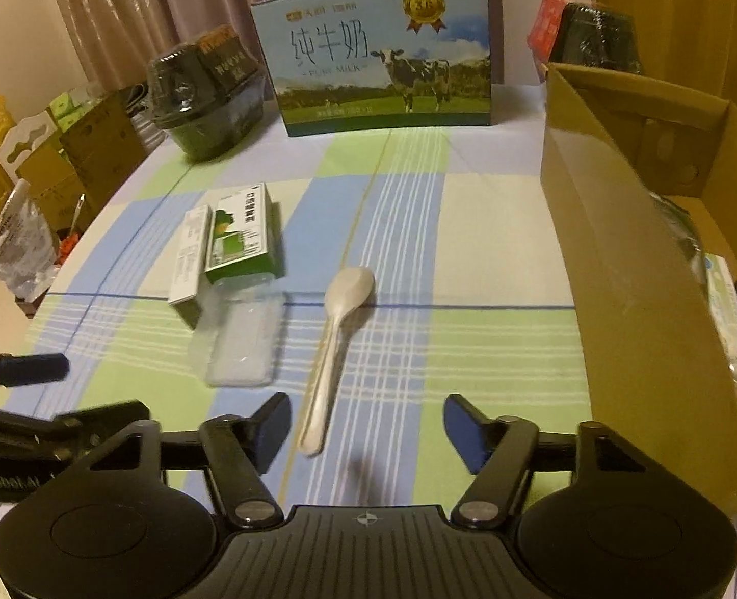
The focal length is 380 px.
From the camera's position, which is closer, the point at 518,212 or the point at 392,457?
the point at 392,457

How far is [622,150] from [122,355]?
1.684ft

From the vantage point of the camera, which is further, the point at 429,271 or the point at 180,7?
the point at 180,7

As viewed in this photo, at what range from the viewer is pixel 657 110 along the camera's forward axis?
0.246 metres

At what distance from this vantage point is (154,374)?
277 mm

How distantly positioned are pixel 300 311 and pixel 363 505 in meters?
0.155

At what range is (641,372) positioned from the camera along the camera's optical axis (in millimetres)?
138

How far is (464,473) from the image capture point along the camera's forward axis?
7.77 inches

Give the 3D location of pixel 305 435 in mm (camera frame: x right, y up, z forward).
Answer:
(-39, -84, 225)

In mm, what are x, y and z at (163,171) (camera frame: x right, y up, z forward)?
(-322, 204, 515)

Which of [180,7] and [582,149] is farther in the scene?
[180,7]

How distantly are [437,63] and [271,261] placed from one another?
30.5 centimetres

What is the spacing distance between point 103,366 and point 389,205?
0.315 meters

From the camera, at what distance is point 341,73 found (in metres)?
0.410

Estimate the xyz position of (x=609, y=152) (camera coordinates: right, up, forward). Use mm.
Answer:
(129, 80, 164)

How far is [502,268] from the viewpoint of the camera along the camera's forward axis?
28.9 centimetres

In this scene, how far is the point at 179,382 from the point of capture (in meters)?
0.269

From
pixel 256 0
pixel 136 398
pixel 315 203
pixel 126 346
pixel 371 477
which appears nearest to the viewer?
pixel 371 477

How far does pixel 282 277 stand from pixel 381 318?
100 millimetres

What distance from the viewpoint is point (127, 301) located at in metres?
0.341

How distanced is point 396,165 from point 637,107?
0.868 feet

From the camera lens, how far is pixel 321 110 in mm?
457

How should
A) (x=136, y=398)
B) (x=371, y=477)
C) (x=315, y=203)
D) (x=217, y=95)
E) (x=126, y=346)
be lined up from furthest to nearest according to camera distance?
(x=217, y=95) → (x=315, y=203) → (x=126, y=346) → (x=136, y=398) → (x=371, y=477)
